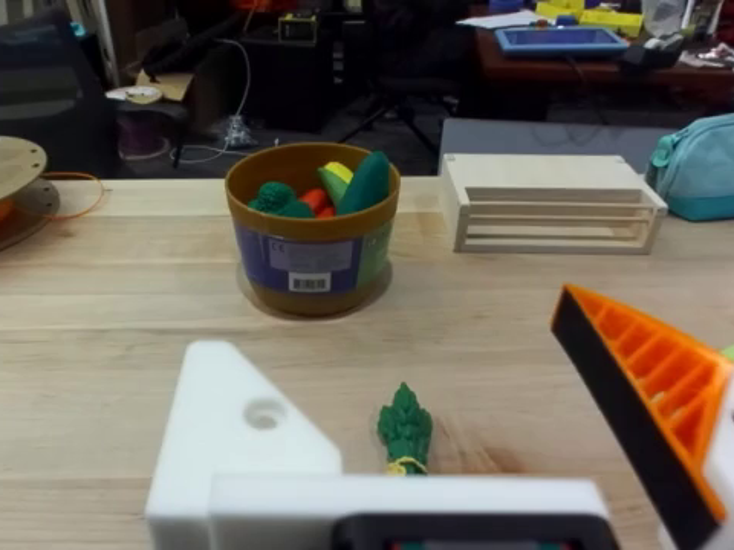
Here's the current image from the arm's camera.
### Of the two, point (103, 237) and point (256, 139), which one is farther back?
point (256, 139)

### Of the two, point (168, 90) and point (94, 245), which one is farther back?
point (168, 90)

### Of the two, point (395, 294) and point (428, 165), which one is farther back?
point (428, 165)

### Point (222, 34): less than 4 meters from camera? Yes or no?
yes

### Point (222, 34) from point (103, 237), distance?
2.74 meters

